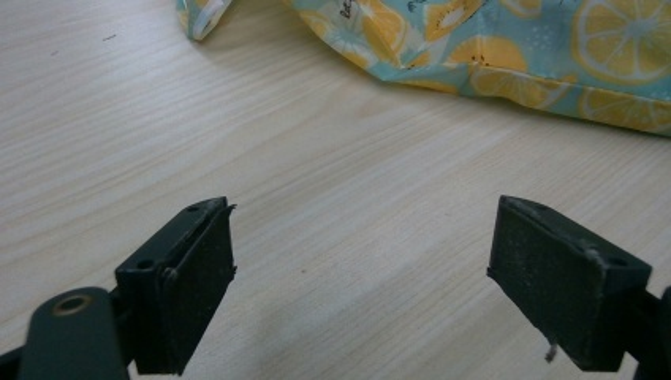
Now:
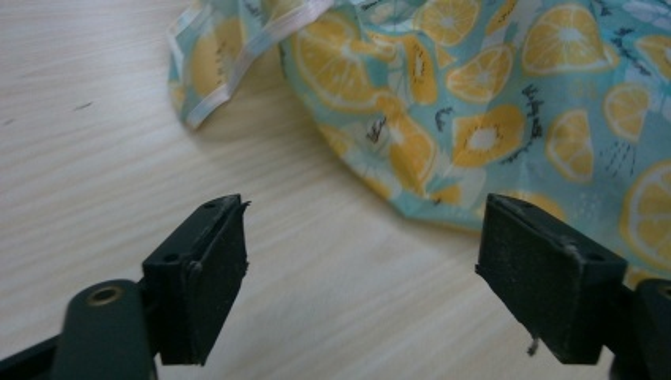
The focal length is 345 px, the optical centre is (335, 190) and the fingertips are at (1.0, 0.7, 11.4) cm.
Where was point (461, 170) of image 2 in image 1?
[432, 43]
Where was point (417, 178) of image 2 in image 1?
[390, 48]
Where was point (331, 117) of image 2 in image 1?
[309, 2]
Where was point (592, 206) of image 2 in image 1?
[545, 38]
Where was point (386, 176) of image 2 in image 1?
[363, 50]
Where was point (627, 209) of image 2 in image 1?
[576, 32]
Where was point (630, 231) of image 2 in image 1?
[581, 52]
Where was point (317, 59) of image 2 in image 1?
out of view
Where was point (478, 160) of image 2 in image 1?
[447, 31]
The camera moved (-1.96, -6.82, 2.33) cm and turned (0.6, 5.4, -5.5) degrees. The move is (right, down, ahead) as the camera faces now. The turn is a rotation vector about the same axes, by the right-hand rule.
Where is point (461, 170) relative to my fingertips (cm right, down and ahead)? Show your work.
Match in image 1: (432, 43)
Lens distortion: small
With the camera's turn undone = (432, 43) rotated by (-0.6, -5.4, 5.5) degrees = (410, 59)
Parallax in y = 59 - 170 = -111 px
Pixels from centre = 59 - 190 = -131 px
Depth = (focal length · move down - pixels from centre · move ahead) / parallax = (345 · (-6.82) - (-131) · 2.33) / (-111) = (-2352.9 - (-305.23)) / (-111) = -2047.67 / (-111) = 18.4 cm
Right of the camera = (x - centre x) · depth / focal length = (461 - 335) · 18.4 / 345 = 6.7 cm
Down from the camera = (y - centre y) · depth / focal length = (170 - 190) · 18.4 / 345 = -1.1 cm
Offset = (right, down, depth) - fingertips = (6.7, -1.1, 18.4) - (1.0, 0.7, 11.4) = (5.7, -1.8, 7.0) cm
Would the fingertips close on that exact spot? no
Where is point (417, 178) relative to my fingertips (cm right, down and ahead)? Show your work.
Match in image 1: (390, 48)
Lens distortion: small
With the camera's turn undone = (390, 48) rotated by (-0.6, -5.4, 5.5) degrees = (370, 58)
Parallax in y = 58 - 178 = -120 px
Pixels from centre = 58 - 190 = -132 px
Depth = (focal length · move down - pixels from centre · move ahead) / parallax = (345 · (-6.82) - (-132) · 2.33) / (-120) = (-2352.9 - (-307.56)) / (-120) = -2045.34 / (-120) = 17.0 cm
Right of the camera = (x - centre x) · depth / focal length = (417 - 335) · 17.0 / 345 = 4.0 cm
Down from the camera = (y - centre y) · depth / focal length = (178 - 190) · 17.0 / 345 = -0.6 cm
Offset = (right, down, depth) - fingertips = (4.0, -0.6, 17.0) - (1.0, 0.7, 11.4) = (3.0, -1.3, 5.6) cm
Would the fingertips close on that exact spot? no
